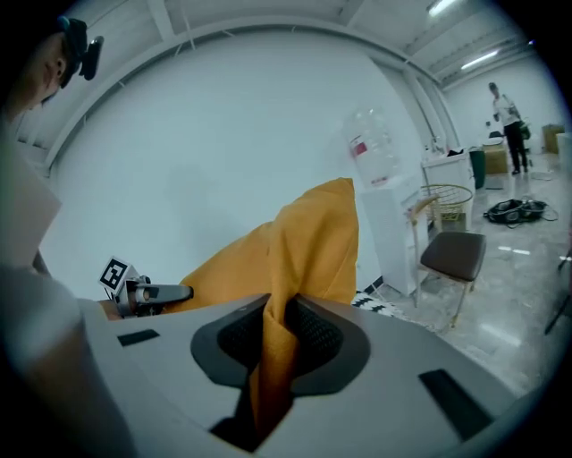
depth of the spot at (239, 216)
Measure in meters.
about 0.739 meters
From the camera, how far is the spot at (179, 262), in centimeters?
about 68.6 centimeters
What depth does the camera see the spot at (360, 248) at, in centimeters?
about 90.4 centimeters
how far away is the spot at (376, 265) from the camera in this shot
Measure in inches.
about 37.6 inches
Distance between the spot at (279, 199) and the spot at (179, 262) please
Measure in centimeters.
about 72.0 centimeters
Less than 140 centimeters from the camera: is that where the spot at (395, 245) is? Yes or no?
yes
